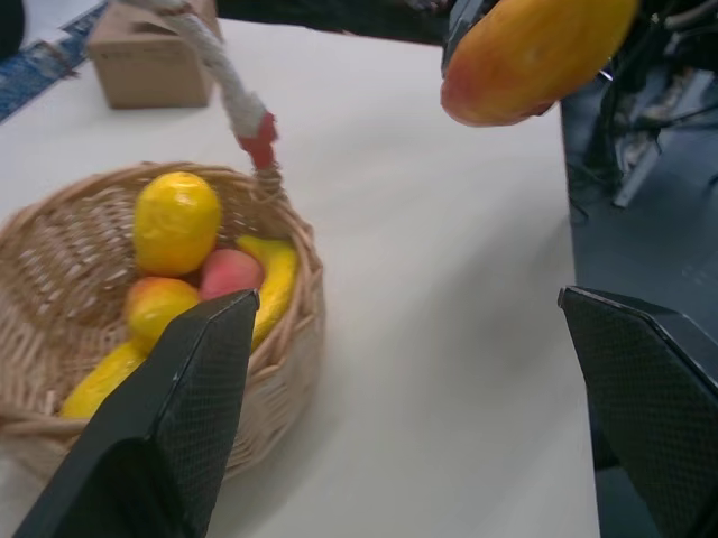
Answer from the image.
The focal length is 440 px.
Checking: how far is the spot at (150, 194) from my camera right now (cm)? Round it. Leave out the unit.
27
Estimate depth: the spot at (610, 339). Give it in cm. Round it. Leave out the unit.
8
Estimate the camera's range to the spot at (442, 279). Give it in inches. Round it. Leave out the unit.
15
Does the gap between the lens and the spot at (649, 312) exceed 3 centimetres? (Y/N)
Y
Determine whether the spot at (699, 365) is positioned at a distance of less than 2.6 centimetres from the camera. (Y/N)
N
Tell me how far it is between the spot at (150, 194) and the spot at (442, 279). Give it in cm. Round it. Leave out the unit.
23
